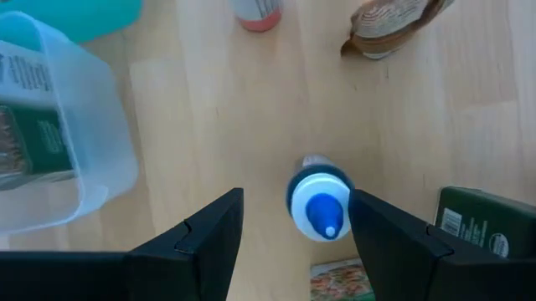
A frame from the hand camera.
Q1. If the image is turned a quarter turn counterclockwise, does the blue-capped bottle located at (321, 185) end up lower or higher than the green packet located at (34, 151)?
A1. Higher.

Q2. If the gripper and the green packet located at (34, 151) were listed in the camera's left-to-right order, would the green packet located at (34, 151) come last?
A2. No.

